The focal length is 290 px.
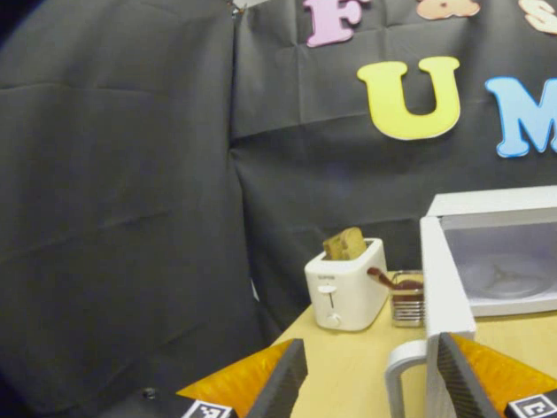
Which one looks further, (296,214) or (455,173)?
(296,214)

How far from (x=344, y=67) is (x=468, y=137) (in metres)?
0.516

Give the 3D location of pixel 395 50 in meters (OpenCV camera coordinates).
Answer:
(0.363, -0.647, 0.797)

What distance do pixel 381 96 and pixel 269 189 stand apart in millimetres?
516

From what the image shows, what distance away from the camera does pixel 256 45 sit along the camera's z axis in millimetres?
1029

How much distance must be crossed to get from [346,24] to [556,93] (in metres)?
0.848

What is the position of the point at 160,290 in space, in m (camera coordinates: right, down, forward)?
(-0.365, 0.261, 0.761)

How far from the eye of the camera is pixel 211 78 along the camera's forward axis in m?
0.929

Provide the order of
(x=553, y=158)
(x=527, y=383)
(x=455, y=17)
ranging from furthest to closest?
(x=455, y=17)
(x=553, y=158)
(x=527, y=383)

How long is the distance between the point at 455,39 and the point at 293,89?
0.633 m

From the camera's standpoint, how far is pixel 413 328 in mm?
497

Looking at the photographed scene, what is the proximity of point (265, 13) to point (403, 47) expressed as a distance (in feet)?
2.288

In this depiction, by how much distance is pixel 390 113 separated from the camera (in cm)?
80.7

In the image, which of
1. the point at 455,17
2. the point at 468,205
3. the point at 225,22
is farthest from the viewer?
the point at 225,22

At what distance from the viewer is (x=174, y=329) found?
76.2 centimetres

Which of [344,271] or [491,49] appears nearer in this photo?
[344,271]

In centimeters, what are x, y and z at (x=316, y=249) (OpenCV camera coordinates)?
(12.7, 15.7, 95.6)

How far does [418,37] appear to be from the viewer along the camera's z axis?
754 mm

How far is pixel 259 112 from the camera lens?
99.8 centimetres

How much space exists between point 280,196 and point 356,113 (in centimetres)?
40.7

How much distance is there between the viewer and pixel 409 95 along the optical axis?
0.782 metres

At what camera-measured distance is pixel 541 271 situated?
42.9 cm

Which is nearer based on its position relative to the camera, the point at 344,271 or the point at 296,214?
the point at 344,271
